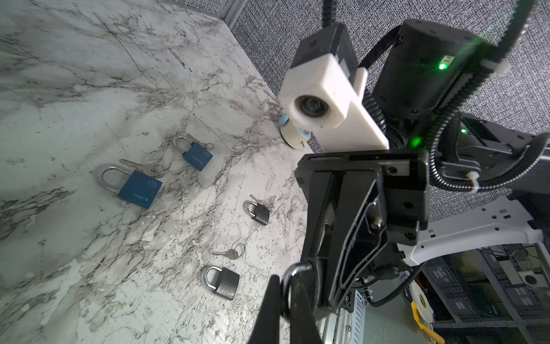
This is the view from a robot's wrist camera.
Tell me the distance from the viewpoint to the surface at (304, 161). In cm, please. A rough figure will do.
about 18 cm
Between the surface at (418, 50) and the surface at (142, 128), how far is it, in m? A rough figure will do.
about 0.34 m
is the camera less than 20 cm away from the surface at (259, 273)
no
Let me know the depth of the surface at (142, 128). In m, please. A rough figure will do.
about 0.28 m
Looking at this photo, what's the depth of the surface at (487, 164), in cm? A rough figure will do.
about 20 cm
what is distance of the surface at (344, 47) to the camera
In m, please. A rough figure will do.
about 0.11 m
